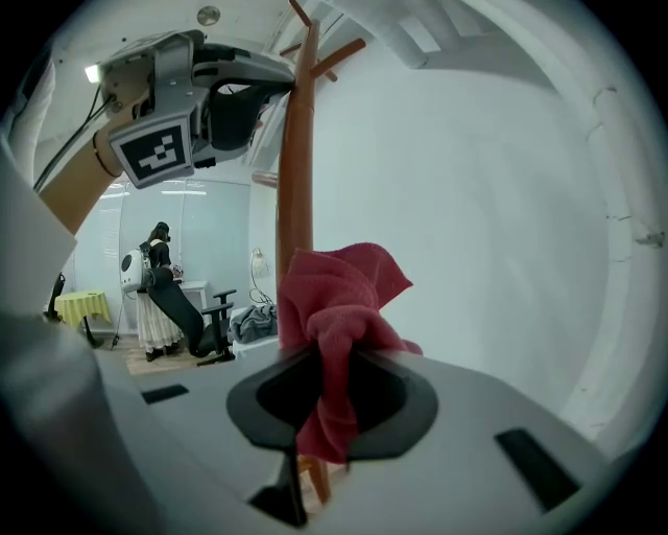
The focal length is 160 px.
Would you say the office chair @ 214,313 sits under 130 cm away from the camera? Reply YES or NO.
YES
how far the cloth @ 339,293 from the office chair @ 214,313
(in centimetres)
116.4 cm
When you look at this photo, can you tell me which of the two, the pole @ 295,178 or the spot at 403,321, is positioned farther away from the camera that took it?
the spot at 403,321
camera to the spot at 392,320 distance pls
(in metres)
0.619 m
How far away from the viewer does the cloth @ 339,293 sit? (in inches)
4.2 in
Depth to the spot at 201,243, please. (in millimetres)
1808 mm
